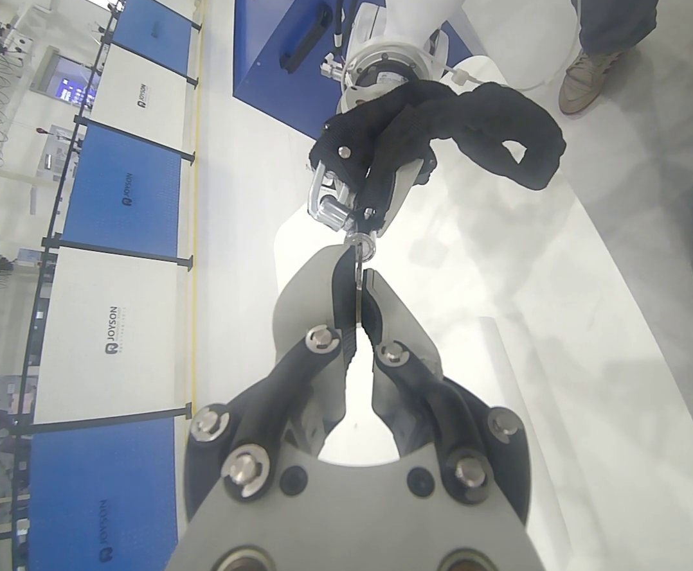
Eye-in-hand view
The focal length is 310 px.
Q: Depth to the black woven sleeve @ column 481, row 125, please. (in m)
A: 0.187 m
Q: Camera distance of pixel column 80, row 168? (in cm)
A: 289.4 cm
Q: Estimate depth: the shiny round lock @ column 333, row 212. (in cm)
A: 17.8 cm
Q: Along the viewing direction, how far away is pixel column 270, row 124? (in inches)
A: 93.4 in
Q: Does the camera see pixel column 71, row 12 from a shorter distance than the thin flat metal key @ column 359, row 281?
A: no
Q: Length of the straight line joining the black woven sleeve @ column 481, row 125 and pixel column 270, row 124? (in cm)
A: 256.9 cm
